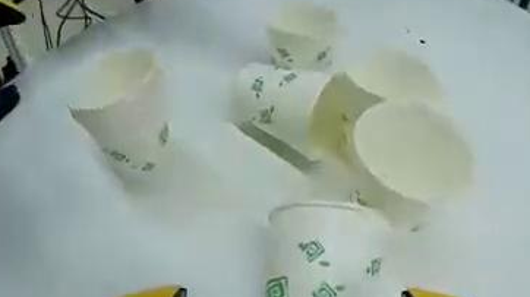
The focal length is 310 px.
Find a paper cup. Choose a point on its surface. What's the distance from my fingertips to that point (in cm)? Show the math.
Where the fingertips would meet: pixel (317, 263), depth ≈ 12.8 cm
Paper cup: pixel (305, 29), depth ≈ 26.0 cm
Forward = object depth − fingertip depth = 26.0 − 12.8 = 13.2 cm
Right of the fingertips ≈ 0.0 cm
Down from the fingertips ≈ -15.2 cm
Total distance = √(forward² + right² + down²) = √(13.2² + 0.0² + (-15.2)²) = 20.1 cm
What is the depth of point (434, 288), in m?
0.181
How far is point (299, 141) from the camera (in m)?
0.231
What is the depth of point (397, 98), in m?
0.192
